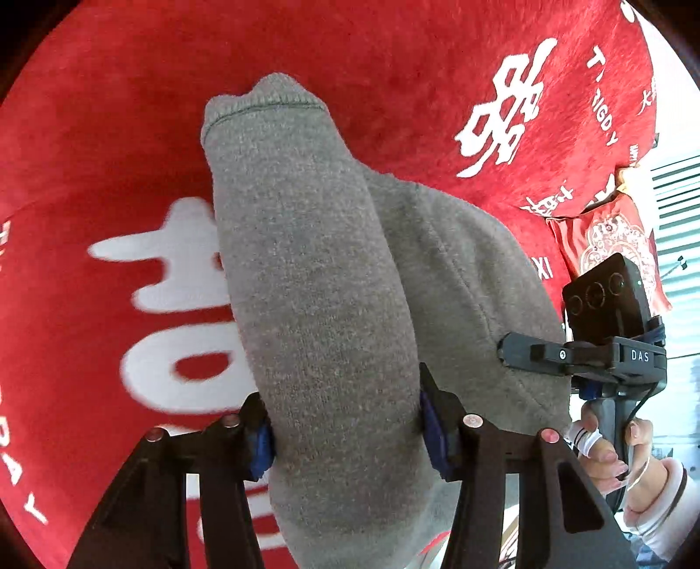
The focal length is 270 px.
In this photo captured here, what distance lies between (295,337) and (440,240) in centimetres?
9.2

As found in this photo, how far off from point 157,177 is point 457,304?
0.24 metres

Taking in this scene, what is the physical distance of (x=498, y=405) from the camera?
127mm

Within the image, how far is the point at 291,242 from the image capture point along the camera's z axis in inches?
3.52

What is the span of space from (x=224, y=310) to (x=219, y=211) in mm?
118

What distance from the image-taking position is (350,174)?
101 mm

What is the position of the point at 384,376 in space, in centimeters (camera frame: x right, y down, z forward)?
(1.1, 2.7, 9.0)

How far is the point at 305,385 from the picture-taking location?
0.278ft

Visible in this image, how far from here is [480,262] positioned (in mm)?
141

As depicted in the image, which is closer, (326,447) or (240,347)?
(326,447)

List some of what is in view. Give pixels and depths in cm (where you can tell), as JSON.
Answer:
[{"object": "red cloth", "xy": [110, 131]}, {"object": "grey garment", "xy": [315, 280], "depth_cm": 8.9}]

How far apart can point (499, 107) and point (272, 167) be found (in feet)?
0.83

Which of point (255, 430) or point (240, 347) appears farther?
point (240, 347)

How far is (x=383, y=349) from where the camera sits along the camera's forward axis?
0.298ft

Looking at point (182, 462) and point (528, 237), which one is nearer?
point (182, 462)

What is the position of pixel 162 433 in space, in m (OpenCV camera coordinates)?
(-0.063, 0.045, 0.065)

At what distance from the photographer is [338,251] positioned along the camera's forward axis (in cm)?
9.2

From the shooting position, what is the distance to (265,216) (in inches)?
3.53
